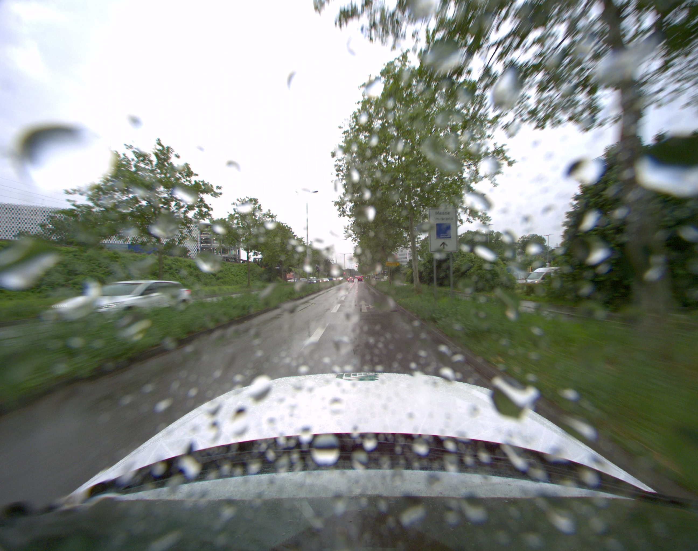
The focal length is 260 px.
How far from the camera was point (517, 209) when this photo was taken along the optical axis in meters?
9.18

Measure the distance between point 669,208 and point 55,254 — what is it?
4593 centimetres

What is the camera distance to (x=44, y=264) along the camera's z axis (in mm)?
23818

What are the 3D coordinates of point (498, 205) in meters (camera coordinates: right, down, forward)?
(5.20, -2.42, 9.37)

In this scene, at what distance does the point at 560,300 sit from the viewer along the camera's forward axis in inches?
516

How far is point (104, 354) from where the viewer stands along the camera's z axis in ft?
14.3

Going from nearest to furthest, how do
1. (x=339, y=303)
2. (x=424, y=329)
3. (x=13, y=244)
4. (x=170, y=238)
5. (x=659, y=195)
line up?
(x=424, y=329), (x=659, y=195), (x=339, y=303), (x=170, y=238), (x=13, y=244)

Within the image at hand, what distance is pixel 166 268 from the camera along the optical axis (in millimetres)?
39366

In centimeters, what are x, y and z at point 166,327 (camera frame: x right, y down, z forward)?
(-432, 121, 601)

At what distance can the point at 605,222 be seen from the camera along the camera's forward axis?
959cm

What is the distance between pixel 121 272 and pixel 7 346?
36.0 meters

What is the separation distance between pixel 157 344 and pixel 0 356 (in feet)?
7.08

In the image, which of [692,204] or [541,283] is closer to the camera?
[692,204]

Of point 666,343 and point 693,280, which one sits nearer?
point 666,343

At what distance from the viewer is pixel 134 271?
113ft

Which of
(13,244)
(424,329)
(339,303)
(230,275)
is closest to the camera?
(424,329)

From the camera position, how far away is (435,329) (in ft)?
22.2

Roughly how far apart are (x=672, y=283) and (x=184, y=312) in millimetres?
15749

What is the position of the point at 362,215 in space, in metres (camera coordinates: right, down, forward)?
(0.48, -3.14, 14.13)

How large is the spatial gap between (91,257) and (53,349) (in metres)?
37.4

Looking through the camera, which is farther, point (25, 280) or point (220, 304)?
point (25, 280)

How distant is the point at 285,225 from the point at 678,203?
44835 millimetres

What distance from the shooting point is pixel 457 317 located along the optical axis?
6.00 m
